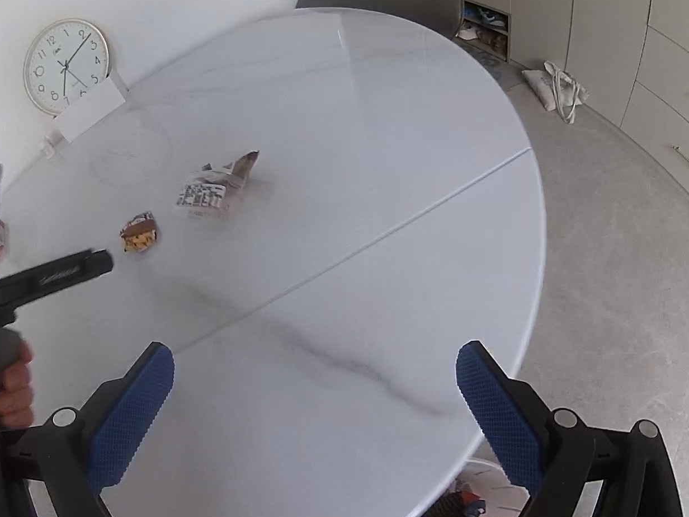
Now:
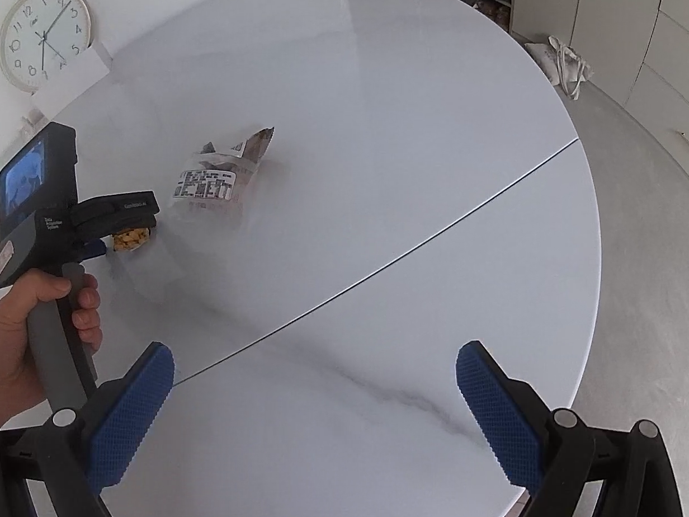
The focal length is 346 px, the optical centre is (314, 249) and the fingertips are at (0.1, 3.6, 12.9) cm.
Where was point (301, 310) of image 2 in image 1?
[275, 294]
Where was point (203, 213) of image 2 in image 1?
[199, 219]
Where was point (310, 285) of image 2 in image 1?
[287, 275]
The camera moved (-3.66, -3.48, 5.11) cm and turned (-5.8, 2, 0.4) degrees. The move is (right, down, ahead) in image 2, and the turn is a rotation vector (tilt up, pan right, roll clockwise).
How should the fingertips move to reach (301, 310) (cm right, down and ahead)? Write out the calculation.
Same point in image 1: (275, 294)
Lens distortion: small
With the camera's turn undone = (275, 294) rotated by (5.8, -2, -0.4) degrees = (263, 259)
Shift in y = 259 − 310 = -51 px
Pixels from centre = 259 − 249 = 10 px
Depth = (focal length × move down − pixels from centre × move ahead) / shift = (346 × (-3.48) − 10 × 5.11) / (-51) = (-1204.08 − 51.1) / (-51) = -1255.18 / (-51) = 24.6 cm
Right of the camera = (x − centre x) × depth / focal length = (301 − 314) × 24.6 / 346 = -0.9 cm
Down from the camera = (y − centre y) × depth / focal length = (310 − 249) × 24.6 / 346 = 4.3 cm
From the fingertips = (right, down, depth) − fingertips = (-0.9, 4.3, 24.6) − (0.1, 3.6, 12.9) = (-1.0, 0.7, 11.7) cm
Between the fingers? no
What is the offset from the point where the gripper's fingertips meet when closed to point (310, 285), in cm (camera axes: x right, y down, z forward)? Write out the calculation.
Same point in image 1: (287, 275)
Lens distortion: small
With the camera's turn undone = (287, 275) rotated by (5.8, -2, -0.4) degrees = (275, 240)
Shift in y = 240 − 285 = -45 px
Pixels from centre = 240 − 249 = -9 px
Depth = (focal length × move down − pixels from centre × move ahead) / shift = (346 × (-3.48) − (-9) × 5.11) / (-45) = (-1204.08 − (-45.99)) / (-45) = -1158.09 / (-45) = 25.7 cm
Right of the camera = (x − centre x) × depth / focal length = (310 − 314) × 25.7 / 346 = -0.3 cm
Down from the camera = (y − centre y) × depth / focal length = (285 − 249) × 25.7 / 346 = 2.7 cm
From the fingertips = (right, down, depth) − fingertips = (-0.3, 2.7, 25.7) − (0.1, 3.6, 12.9) = (-0.4, -0.9, 12.8) cm
Between the fingers? no
